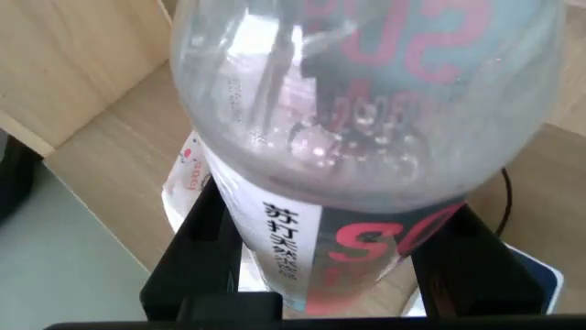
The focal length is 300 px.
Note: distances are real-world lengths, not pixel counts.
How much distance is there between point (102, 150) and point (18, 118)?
122 millimetres

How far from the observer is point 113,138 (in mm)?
505

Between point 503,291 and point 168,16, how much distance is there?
2.023 ft

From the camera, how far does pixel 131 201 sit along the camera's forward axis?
426mm

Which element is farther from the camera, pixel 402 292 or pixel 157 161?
pixel 157 161

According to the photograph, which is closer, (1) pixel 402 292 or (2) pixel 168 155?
(1) pixel 402 292

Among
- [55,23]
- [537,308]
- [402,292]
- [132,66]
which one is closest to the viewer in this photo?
[537,308]

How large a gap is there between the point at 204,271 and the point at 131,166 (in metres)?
0.454

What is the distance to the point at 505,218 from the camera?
35.7 centimetres

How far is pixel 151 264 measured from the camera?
0.368m

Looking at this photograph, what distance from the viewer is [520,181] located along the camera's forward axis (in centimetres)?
38.4

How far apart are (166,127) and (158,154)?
0.056 m

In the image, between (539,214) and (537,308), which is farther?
(539,214)

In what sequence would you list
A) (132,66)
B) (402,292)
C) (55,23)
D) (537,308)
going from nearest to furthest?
(537,308)
(402,292)
(55,23)
(132,66)

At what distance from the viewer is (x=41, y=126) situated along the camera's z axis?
482mm

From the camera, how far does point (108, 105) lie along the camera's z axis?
1.796ft

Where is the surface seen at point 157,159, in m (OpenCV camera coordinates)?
(-0.211, -0.008, 0.466)

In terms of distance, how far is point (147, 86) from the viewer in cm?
57.5

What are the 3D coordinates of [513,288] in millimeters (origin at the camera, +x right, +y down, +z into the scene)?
(49, 28, 66)

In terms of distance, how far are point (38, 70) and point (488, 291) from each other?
0.594 m

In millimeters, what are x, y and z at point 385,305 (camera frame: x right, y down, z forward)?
(99, 150, 316)

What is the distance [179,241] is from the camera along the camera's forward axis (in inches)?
3.16
